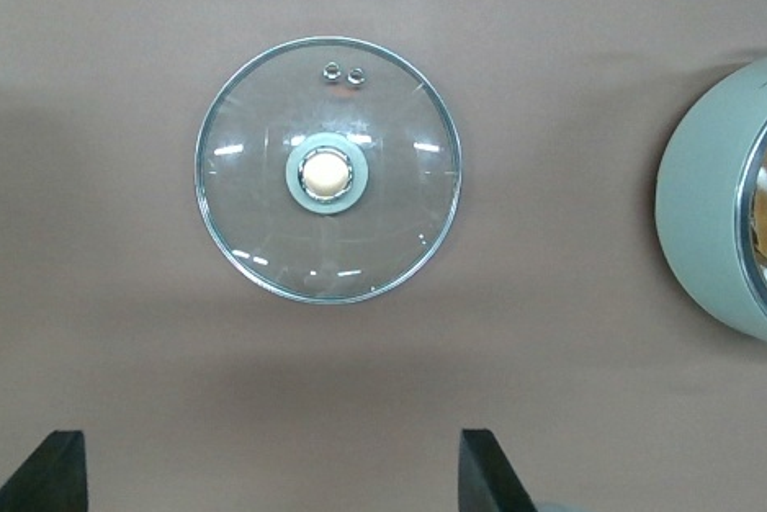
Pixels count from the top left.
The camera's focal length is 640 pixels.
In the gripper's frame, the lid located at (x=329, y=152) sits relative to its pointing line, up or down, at 2.9 inches up.
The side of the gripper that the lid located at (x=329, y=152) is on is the right.
